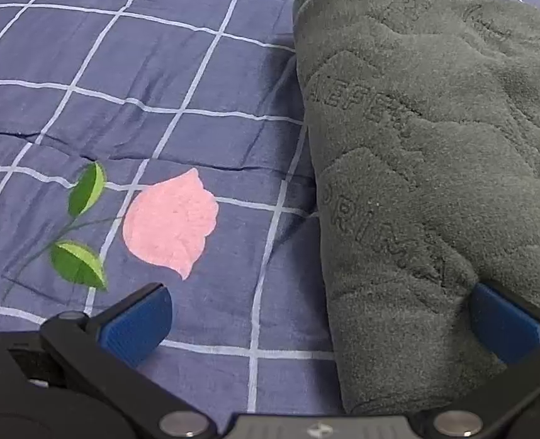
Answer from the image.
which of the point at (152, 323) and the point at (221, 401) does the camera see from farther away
The point at (221, 401).

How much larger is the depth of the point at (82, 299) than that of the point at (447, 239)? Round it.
Around 3 centimetres.

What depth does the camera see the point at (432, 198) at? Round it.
Around 15 centimetres.

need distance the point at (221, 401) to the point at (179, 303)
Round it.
Around 4 centimetres.

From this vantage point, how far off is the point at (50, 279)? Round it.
Around 18 centimetres.

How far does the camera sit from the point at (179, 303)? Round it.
Around 18 centimetres.

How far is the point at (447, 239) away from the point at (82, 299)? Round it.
Around 14 centimetres.

